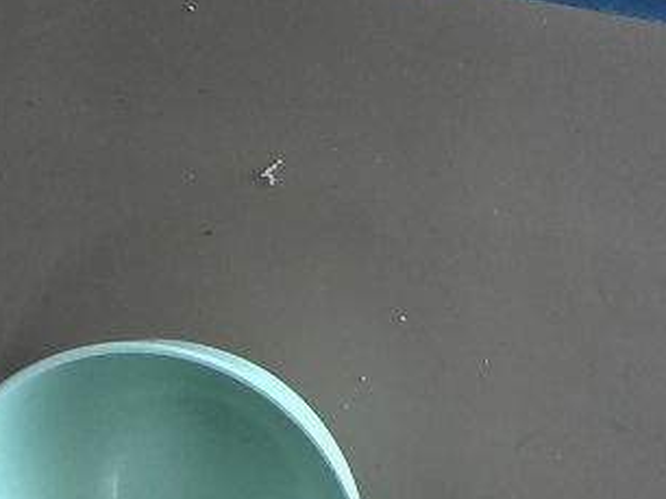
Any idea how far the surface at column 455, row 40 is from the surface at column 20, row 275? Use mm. 171 mm.
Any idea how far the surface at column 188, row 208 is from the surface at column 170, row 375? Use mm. 56 mm.
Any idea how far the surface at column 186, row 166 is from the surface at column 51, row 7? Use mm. 71 mm.
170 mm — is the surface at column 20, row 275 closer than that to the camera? No.
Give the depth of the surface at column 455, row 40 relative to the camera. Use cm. 32.4 cm.
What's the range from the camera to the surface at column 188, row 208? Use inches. 13.7 in.
